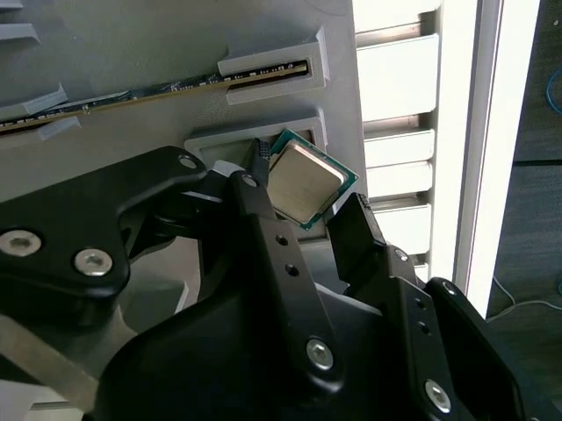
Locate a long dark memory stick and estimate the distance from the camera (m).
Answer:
(158,90), 0.129 m

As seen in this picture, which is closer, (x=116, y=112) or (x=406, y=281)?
(x=406, y=281)

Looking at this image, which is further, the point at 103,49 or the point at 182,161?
the point at 103,49

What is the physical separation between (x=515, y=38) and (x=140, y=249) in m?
0.157

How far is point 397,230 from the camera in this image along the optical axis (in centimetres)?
18.3

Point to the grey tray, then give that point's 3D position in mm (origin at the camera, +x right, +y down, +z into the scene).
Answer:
[133,139], at (-67, -31, 157)

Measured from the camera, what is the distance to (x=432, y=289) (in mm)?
111

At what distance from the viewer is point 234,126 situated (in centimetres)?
15.1

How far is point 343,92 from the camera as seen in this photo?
14.2 centimetres

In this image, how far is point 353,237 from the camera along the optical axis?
137 mm

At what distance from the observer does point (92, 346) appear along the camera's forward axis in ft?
0.198

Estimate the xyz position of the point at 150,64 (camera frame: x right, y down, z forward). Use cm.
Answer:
(-5.3, -5.9, 14.0)

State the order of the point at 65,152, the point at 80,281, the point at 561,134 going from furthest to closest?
the point at 561,134 → the point at 65,152 → the point at 80,281

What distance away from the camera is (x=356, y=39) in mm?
138

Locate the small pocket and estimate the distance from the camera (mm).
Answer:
(255, 132), 141 mm

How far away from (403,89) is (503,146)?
0.055 metres

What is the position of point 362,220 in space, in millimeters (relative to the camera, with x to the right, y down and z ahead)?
(32, 4, 135)

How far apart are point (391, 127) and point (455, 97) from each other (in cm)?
2.8

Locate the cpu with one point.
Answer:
(303, 180)

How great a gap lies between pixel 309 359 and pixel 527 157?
1259mm

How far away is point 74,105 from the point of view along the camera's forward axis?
0.130 metres
